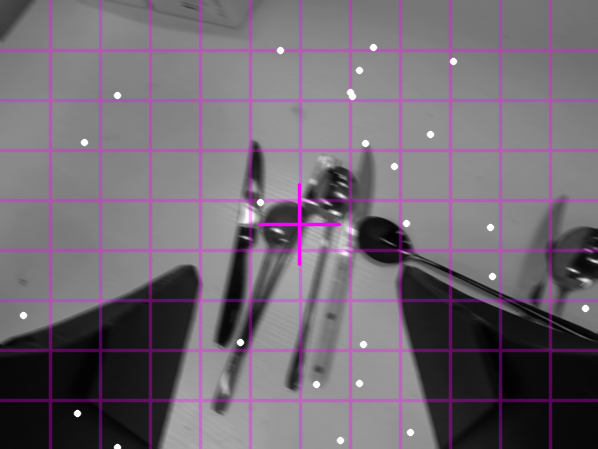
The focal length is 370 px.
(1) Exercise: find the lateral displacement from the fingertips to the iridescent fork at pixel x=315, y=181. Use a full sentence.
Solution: In the left-right direction, the iridescent fork at pixel x=315, y=181 is displaced from the claw by 19 mm right.
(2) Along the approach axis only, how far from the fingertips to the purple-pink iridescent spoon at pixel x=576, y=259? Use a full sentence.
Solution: Only counting the approach direction, the purple-pink iridescent spoon at pixel x=576, y=259 is forward of the fingertip plane by 91 mm.
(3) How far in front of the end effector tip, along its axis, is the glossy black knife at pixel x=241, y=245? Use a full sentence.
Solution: The approach depth from the fingertips to the glossy black knife at pixel x=241, y=245 is about 141 mm.
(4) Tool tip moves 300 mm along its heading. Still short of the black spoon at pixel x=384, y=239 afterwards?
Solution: nope
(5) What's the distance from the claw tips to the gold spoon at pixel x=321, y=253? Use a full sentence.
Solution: The gap from the gripper tips to the gold spoon at pixel x=321, y=253 is around 203 mm.
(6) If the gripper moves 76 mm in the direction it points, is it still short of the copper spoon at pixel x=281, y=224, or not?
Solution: yep
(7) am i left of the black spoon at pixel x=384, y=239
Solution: yep
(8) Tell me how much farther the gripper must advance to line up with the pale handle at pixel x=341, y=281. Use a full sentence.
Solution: Ignoring sideways offset, the pale handle at pixel x=341, y=281 is ahead of the fingertips along the tool axis by 99 mm.
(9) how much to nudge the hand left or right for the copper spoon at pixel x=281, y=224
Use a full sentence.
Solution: Compared with the fingertips, the copper spoon at pixel x=281, y=224 sits off to the side by 15 mm left.
